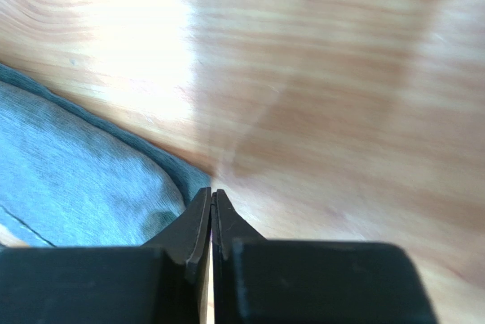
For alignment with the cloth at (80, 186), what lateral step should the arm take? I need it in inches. 3.7 in to the left
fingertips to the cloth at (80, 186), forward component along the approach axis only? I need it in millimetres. roughly 37 mm
